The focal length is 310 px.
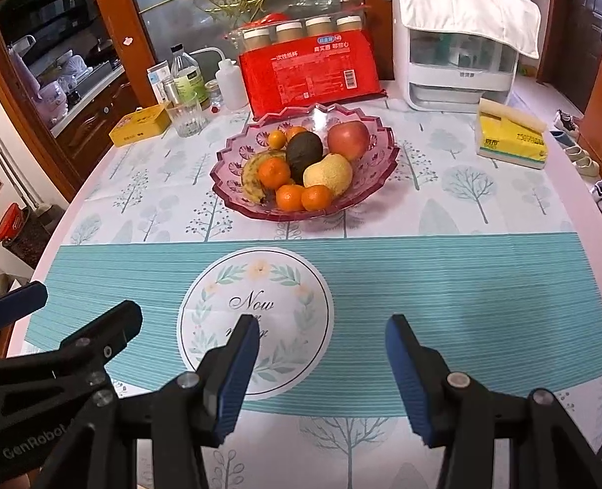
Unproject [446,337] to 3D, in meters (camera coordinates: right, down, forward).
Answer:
(0.164, 0.106, 0.303)

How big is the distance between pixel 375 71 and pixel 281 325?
0.56m

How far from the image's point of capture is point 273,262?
0.40 m

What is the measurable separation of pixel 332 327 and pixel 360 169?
246mm

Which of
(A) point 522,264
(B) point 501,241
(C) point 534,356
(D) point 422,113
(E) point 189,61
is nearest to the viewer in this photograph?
(C) point 534,356

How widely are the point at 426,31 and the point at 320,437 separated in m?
0.61

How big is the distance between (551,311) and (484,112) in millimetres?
363

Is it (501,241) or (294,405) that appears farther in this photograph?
(501,241)

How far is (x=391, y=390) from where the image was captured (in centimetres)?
28.2

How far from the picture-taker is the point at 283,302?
36.7 centimetres

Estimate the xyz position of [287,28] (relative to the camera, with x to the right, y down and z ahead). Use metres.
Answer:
(-0.035, -0.447, 0.512)

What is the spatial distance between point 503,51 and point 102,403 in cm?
71.6

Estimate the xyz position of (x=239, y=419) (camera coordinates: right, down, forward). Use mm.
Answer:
(-70, 193, 289)

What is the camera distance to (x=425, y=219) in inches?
15.85

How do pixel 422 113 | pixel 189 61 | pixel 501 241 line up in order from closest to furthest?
pixel 501 241 < pixel 422 113 < pixel 189 61

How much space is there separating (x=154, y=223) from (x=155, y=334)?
0.701 ft

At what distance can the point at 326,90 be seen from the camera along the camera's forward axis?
0.58 m

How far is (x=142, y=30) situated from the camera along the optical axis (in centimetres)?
60.8

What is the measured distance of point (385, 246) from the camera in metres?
0.39

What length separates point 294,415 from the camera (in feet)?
0.93

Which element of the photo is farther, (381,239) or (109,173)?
(109,173)

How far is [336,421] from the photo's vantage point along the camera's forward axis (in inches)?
10.78

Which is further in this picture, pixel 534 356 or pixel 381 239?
pixel 381 239
